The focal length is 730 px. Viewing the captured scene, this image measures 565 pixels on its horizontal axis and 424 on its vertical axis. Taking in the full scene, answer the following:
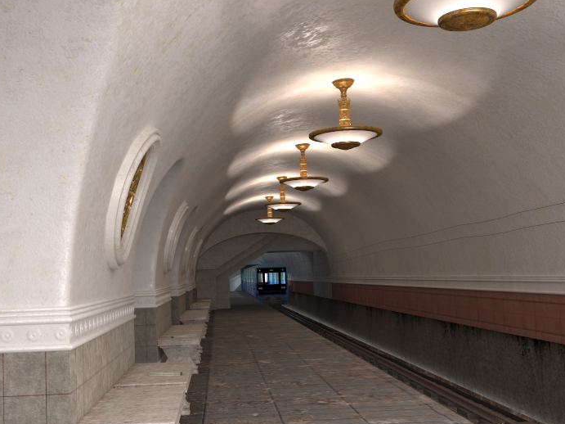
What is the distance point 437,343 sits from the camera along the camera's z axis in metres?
16.1

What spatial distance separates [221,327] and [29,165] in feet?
51.1

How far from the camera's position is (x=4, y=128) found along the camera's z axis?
4121mm

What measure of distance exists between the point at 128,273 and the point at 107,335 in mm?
1483

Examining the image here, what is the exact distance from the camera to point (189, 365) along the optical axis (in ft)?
23.5

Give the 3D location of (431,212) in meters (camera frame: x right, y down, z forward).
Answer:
(3.00, 0.01, 14.78)

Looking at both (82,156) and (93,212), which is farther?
(93,212)

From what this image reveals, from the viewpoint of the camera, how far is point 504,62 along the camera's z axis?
27.0ft

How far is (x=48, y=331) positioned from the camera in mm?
4279

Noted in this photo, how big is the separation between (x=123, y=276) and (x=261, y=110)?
4463 millimetres

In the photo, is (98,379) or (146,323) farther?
(146,323)

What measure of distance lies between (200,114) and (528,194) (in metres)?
5.09

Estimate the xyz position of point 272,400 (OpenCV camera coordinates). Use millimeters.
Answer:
(-109, 2070, 7913)

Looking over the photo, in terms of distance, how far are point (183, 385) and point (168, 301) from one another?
22.4ft

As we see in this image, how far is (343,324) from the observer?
28.1m

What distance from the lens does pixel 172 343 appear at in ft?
33.7

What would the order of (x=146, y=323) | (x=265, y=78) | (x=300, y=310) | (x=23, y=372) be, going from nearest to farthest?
(x=23, y=372)
(x=265, y=78)
(x=146, y=323)
(x=300, y=310)

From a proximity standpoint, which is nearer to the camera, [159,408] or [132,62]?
[132,62]

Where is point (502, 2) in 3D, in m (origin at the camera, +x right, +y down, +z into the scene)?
(1.49, -1.42, 5.03)

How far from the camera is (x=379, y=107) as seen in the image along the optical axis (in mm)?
11412

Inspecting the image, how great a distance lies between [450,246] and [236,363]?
17.6 ft

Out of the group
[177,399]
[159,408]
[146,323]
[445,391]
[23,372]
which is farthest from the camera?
[445,391]

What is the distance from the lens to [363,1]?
7.10m
